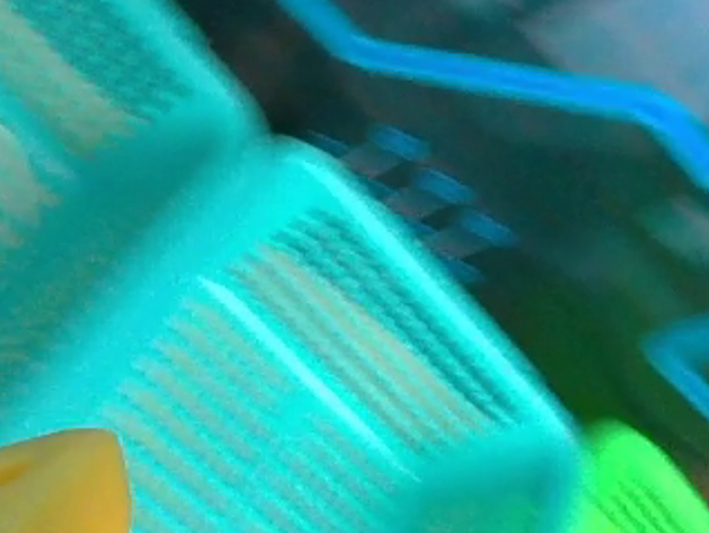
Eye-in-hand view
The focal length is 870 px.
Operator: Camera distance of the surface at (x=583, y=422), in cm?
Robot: 60.9
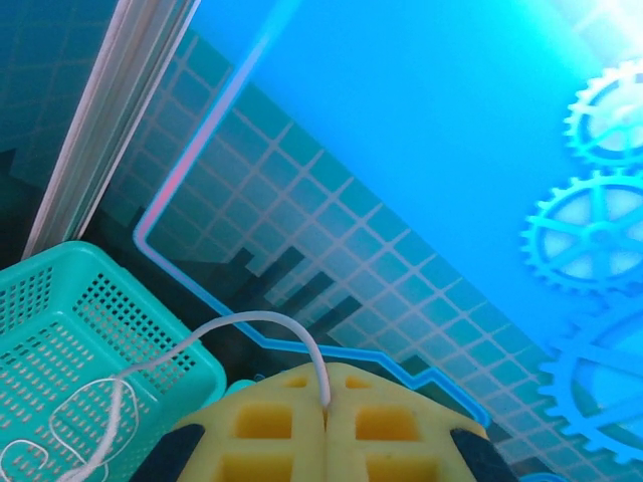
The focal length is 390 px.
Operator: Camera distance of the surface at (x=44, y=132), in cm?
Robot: 34.3
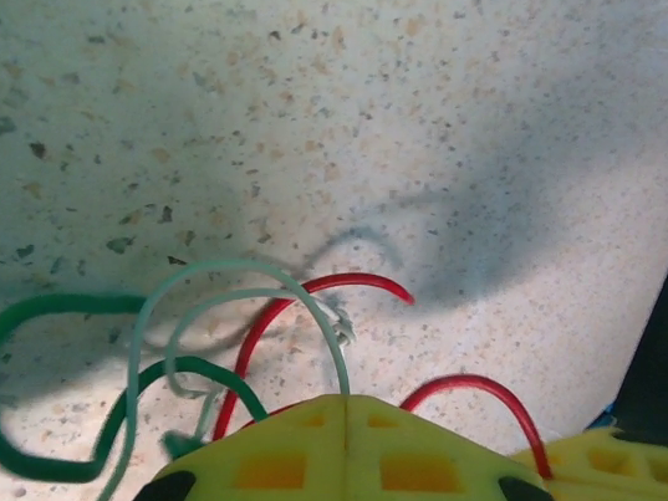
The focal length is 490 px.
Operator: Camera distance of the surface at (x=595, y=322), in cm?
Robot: 32.8
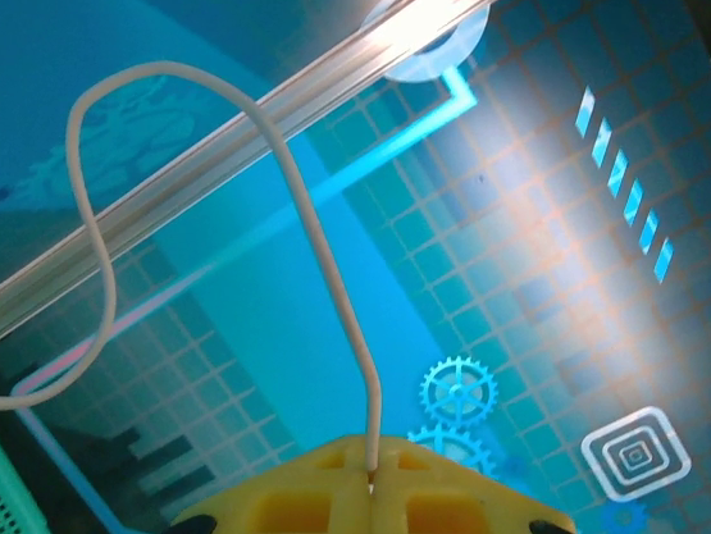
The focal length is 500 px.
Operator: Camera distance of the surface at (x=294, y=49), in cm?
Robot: 38.1
